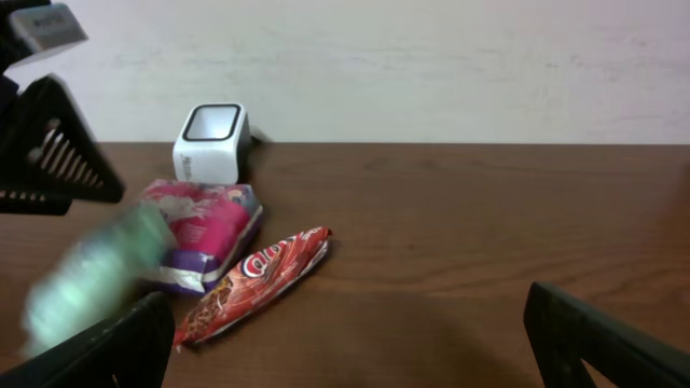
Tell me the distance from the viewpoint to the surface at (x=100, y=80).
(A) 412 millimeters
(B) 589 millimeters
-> B
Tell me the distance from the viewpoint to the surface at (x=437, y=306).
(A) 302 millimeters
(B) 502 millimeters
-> A
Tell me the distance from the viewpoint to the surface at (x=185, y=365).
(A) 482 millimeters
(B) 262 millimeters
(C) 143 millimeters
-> B
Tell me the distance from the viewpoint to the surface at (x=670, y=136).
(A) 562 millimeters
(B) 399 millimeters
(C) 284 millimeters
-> A
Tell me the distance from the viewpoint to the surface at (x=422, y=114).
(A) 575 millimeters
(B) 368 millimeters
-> A
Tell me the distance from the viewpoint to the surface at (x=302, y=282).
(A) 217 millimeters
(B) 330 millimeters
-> B
